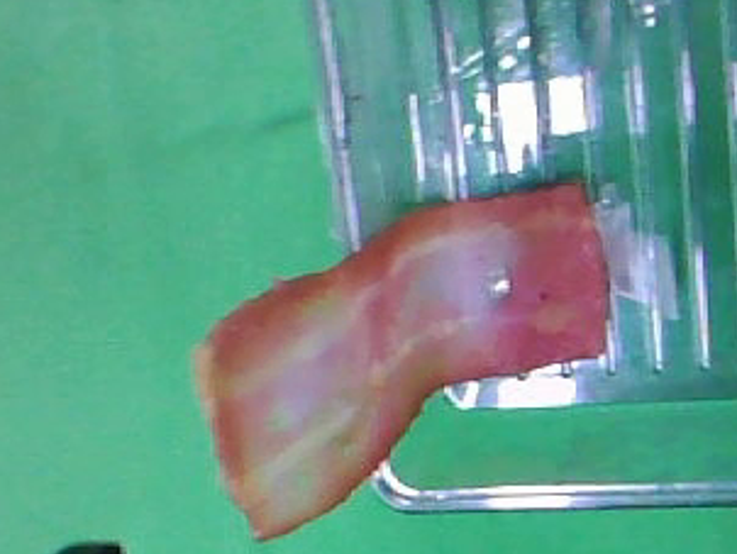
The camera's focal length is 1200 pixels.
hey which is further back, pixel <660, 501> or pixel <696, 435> The more distant is pixel <696, 435>.
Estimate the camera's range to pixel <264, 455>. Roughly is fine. Looks like 22 centimetres.
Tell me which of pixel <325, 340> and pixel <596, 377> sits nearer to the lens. Pixel <325, 340>, by the look of it.
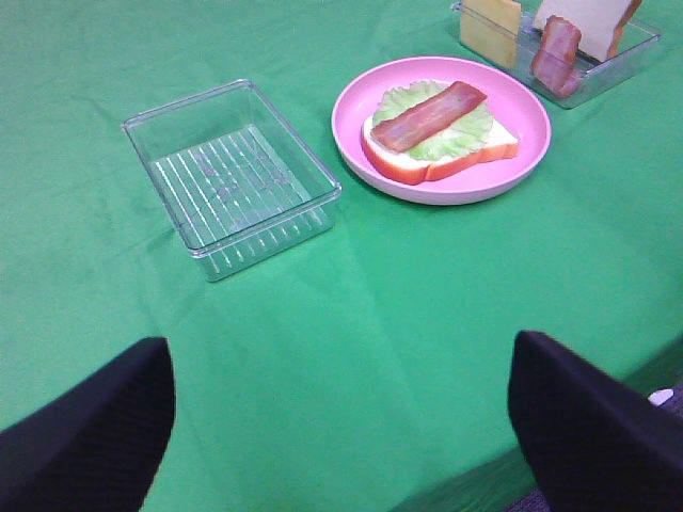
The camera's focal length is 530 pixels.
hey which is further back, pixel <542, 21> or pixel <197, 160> The more distant is pixel <542, 21>.
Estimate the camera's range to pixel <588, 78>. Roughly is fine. Looks like 54 centimetres.
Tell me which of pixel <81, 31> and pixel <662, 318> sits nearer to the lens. Pixel <662, 318>, by the look of it.
